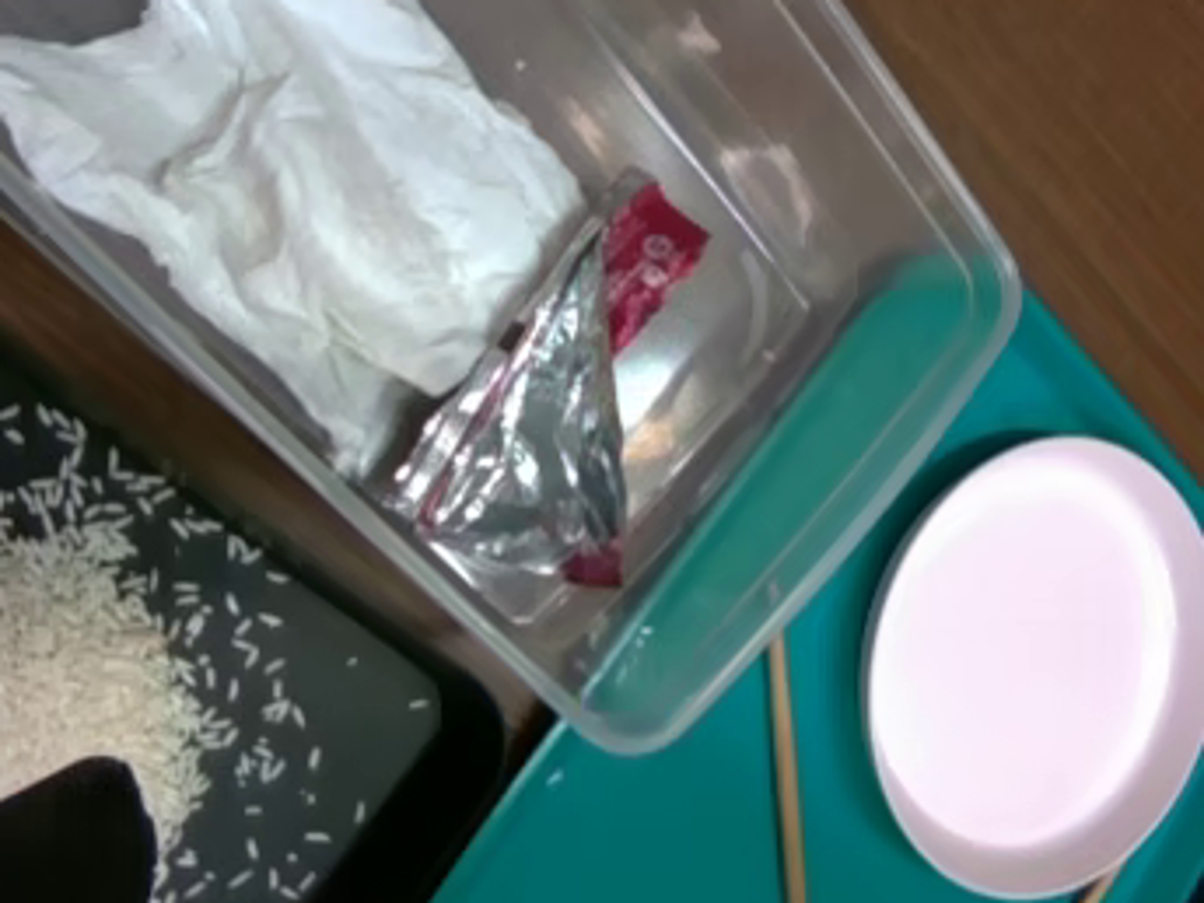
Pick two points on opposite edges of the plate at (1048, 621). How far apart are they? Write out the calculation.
Actual size ≈ 18.7 cm
Edge pixels: (1043, 442), (1043, 894)
Size in the image = 894 − 442 = 452 px
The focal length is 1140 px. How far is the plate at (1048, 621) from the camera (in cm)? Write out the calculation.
Distance from the camera = focal length × actual size / size in the image = 1140 × 18.7 / 452 = 47.2 cm
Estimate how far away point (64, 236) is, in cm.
29.5
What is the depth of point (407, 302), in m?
0.325
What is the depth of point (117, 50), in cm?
29.9
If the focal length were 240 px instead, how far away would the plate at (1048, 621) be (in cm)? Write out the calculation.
Distance from the camera = focal length × actual size / size in the image = 240 × 18.7 / 452 = 9.9 cm
